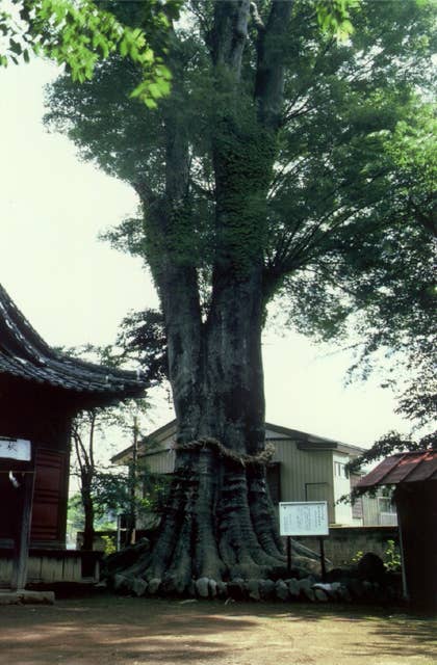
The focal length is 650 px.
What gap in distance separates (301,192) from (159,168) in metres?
3.48

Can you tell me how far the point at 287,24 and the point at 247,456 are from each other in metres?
10.3

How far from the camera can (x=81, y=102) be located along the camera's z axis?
1493 centimetres

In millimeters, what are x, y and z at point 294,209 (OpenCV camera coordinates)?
(1551, -2500, 13188)

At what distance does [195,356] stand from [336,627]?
717cm

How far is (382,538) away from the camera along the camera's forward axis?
15.5 m

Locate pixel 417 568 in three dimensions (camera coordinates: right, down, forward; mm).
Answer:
(3205, 3807, 10461)

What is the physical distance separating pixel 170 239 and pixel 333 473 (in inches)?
594

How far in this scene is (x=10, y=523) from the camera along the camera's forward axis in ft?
35.6

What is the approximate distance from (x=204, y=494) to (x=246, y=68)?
11.1 meters

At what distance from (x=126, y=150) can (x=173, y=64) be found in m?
2.00

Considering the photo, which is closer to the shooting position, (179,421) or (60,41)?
(60,41)

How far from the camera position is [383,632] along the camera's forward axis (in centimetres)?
712

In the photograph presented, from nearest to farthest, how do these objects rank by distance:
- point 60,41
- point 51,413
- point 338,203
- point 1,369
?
point 60,41
point 1,369
point 51,413
point 338,203

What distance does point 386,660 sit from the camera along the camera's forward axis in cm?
530

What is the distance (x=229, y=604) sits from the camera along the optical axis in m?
10.1

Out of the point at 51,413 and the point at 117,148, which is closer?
the point at 51,413

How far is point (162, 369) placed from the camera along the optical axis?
69.5 feet

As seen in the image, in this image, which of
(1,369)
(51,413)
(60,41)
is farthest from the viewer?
(51,413)

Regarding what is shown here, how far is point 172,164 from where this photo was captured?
14773 mm

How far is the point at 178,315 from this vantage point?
47.0 feet

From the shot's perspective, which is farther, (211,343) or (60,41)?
(211,343)

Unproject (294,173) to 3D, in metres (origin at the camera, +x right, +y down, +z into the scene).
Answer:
(1.71, -3.57, 14.52)
